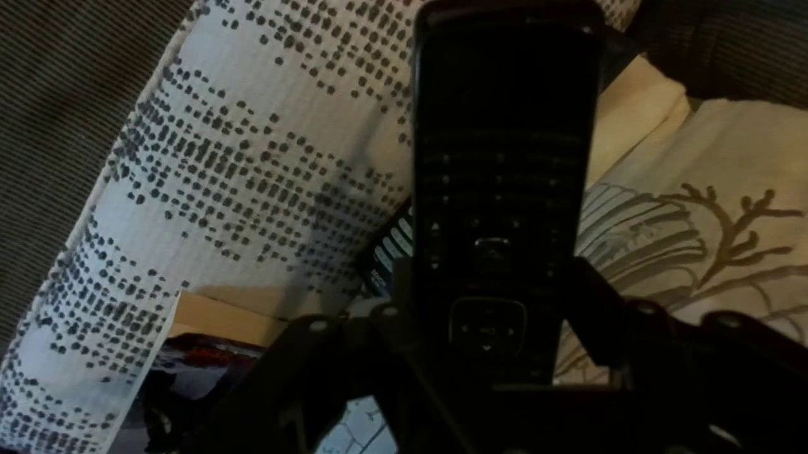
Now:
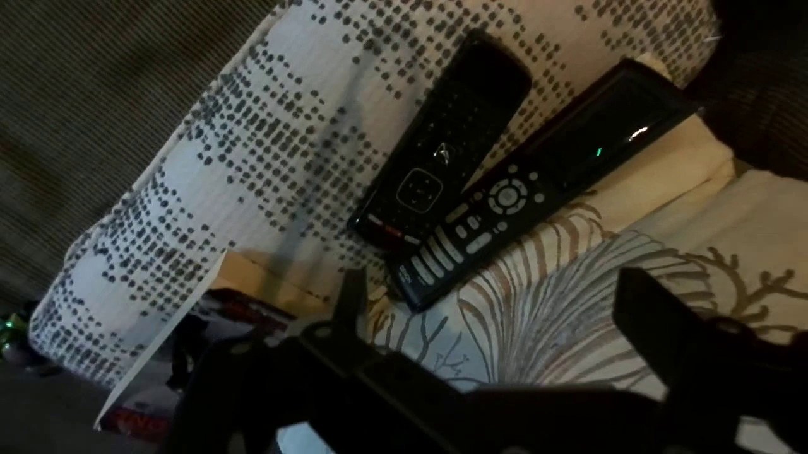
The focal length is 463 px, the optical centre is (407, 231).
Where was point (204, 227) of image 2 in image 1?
[151, 272]
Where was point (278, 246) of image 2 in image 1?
[236, 277]
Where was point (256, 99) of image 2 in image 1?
[180, 123]
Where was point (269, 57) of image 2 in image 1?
[185, 74]
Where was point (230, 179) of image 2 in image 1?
[168, 214]
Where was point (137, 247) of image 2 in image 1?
[83, 309]
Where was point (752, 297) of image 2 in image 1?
[737, 225]
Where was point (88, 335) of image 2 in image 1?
[50, 417]
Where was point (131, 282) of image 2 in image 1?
[84, 349]
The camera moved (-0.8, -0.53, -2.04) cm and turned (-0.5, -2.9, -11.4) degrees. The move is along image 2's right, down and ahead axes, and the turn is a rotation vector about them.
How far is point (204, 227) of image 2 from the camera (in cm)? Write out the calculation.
Match in image 1: (151, 272)
Lens distortion: small
Corrected for the turn = (151, 272) rotated by (0.5, 2.9, 11.4) degrees = (178, 219)
Disparity in x = 178 - 204 = -26 px
Pixels from centre = 178 - 407 = -229 px
Depth = (focal length * move right - pixels from centre * move ahead) / disparity = (463 * (-0.8) - (-229) * (-2.04)) / (-26) = (-370.4 - 467.16) / (-26) = -837.56 / (-26) = 32.2 cm
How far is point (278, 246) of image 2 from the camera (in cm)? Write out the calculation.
Match in image 1: (236, 277)
Lens distortion: small
Corrected for the turn = (236, 277) rotated by (0.5, 2.9, 11.4) degrees = (257, 240)
Disparity in x = 257 - 278 = -21 px
Pixels from centre = 257 - 407 = -150 px
Depth = (focal length * move right - pixels from centre * move ahead) / disparity = (463 * (-0.8) - (-150) * (-2.04)) / (-21) = (-370.4 - 306) / (-21) = -676.4 / (-21) = 32.2 cm
